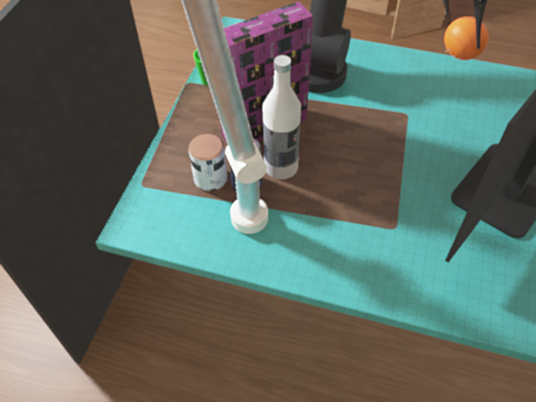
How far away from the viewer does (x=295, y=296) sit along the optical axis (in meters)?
1.112

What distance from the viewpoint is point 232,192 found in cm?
125.3

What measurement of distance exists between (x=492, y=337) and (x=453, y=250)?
18.0 cm

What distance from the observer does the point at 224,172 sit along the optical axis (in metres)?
1.232

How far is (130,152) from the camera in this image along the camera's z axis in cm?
193.7

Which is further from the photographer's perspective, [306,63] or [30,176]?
[30,176]

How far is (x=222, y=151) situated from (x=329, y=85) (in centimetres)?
38.6

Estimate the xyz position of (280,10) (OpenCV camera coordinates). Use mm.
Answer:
(25, -385, 1155)

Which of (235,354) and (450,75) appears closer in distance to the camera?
(450,75)

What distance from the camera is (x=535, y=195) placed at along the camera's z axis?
48.25 inches

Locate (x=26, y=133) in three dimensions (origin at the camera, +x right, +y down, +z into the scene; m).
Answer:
(-0.575, -0.161, 1.361)

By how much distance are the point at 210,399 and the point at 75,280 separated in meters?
0.575

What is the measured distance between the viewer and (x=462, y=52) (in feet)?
3.296

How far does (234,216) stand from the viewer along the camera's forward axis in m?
1.171

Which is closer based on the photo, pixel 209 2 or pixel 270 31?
pixel 209 2

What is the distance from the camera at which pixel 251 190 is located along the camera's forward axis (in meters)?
1.095

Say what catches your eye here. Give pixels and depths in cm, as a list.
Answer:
- can (208, 162): 117.3 cm

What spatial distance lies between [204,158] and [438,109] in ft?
2.000
